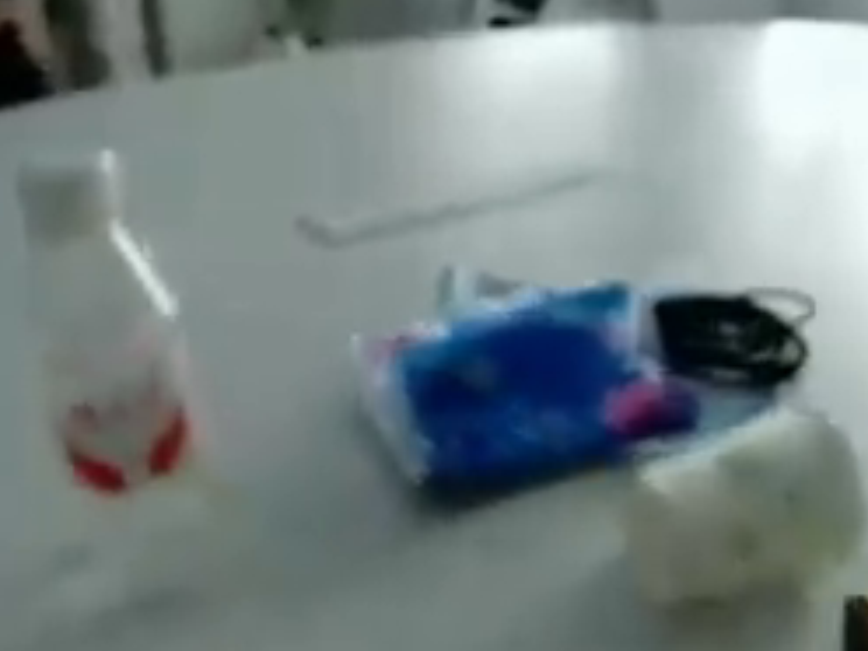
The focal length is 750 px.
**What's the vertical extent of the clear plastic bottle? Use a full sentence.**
The clear plastic bottle rises 17.3 centimetres from the tabletop.

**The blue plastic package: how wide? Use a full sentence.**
A grasp on the blue plastic package requires a jaw opening of about 8.3 centimetres.

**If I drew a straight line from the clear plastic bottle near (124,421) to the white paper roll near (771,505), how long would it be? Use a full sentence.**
Between the clear plastic bottle near (124,421) and the white paper roll near (771,505), the distance is 23.3 centimetres.

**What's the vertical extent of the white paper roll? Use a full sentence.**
The white paper roll stands 6.3 centimetres high.

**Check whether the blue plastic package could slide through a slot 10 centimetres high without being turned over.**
Yes

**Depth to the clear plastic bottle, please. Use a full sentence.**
The depth of the clear plastic bottle is 23.4 centimetres.

